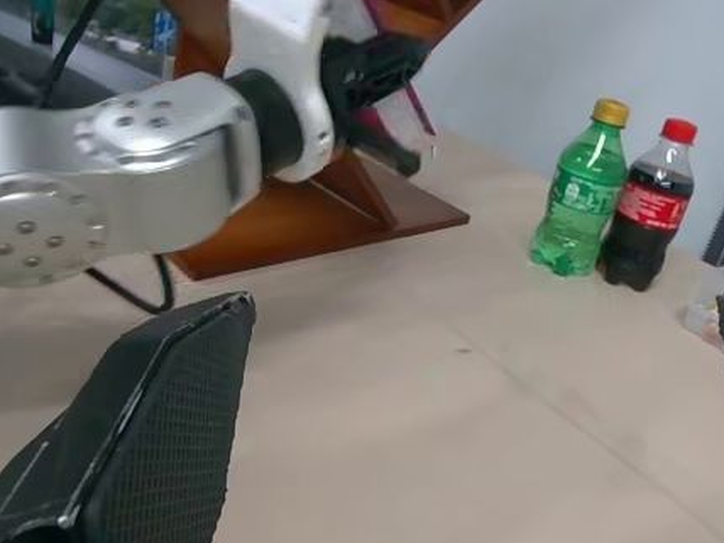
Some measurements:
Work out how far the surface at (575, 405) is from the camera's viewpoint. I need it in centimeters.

40.8 centimeters

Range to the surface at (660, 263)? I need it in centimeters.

55.3 centimeters

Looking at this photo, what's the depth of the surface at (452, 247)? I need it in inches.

22.9 inches

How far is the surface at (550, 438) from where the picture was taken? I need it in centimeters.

37.5 centimeters

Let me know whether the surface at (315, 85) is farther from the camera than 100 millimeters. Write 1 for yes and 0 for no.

1

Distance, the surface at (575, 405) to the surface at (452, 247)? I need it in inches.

8.2 inches

